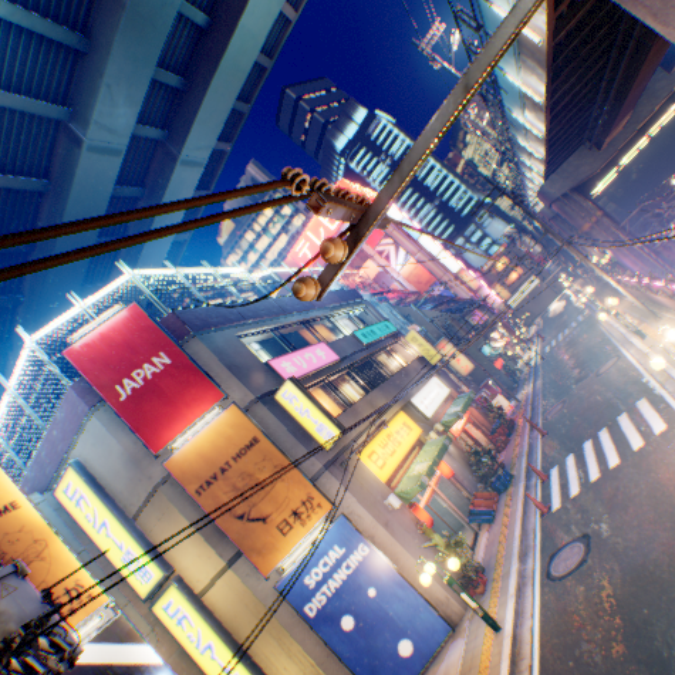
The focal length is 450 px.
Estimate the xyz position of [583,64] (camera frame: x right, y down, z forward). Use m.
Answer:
(9.25, -10.15, 17.67)

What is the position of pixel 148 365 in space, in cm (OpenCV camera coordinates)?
(-577, 93, 1401)

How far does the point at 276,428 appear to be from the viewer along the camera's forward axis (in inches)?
547

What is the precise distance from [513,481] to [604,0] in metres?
16.5

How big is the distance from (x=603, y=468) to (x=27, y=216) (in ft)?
88.0

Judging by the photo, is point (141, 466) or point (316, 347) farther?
point (316, 347)

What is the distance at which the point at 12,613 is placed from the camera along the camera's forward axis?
19.5 feet

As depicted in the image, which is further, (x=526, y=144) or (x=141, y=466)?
(x=526, y=144)

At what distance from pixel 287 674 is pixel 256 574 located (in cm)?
285

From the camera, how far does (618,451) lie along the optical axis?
13.2 meters

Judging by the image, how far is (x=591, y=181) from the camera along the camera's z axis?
33341 mm

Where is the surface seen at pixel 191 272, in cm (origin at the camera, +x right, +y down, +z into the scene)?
(-570, -248, 1816)

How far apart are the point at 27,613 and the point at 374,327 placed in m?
21.4

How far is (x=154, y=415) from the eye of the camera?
13403 millimetres

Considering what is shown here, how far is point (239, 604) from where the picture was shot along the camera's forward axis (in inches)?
481

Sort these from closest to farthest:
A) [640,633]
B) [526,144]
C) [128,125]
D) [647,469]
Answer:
1. [640,633]
2. [647,469]
3. [128,125]
4. [526,144]

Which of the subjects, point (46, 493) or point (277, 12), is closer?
point (46, 493)

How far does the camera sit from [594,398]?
744 inches

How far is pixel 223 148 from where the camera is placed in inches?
1167

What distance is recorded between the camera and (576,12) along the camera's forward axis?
13202mm

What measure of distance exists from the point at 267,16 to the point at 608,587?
26.8 metres

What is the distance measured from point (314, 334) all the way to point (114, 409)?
10521 mm

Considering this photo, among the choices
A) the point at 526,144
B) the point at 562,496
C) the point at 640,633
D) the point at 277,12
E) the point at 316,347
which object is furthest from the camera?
the point at 526,144
